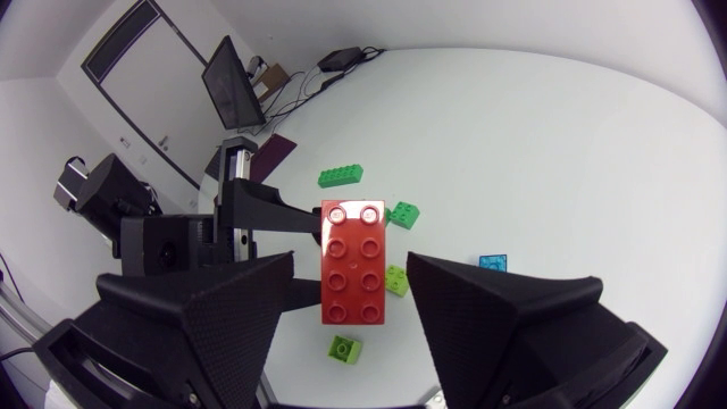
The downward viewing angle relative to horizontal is 42°.
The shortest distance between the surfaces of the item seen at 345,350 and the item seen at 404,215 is 6.6 inches.
